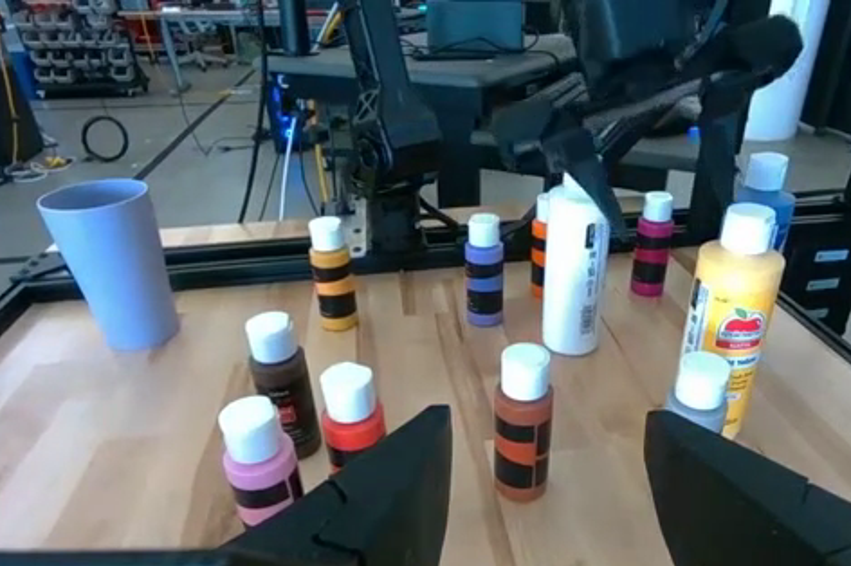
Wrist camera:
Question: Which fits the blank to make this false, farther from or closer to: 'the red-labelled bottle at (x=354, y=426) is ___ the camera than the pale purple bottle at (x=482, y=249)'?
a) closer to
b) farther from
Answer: b

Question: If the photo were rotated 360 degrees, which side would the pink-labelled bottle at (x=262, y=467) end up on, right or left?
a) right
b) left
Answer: b

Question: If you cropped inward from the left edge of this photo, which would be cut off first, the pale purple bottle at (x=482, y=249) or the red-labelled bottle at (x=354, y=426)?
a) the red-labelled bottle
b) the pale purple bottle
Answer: a

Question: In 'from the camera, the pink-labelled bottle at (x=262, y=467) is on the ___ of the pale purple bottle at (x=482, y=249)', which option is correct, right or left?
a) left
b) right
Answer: a

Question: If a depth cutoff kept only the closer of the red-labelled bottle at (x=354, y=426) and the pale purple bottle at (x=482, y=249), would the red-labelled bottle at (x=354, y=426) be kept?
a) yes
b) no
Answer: a

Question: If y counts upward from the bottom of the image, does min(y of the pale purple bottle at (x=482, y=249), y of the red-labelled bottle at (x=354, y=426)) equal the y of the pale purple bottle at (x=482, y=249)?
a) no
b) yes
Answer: a

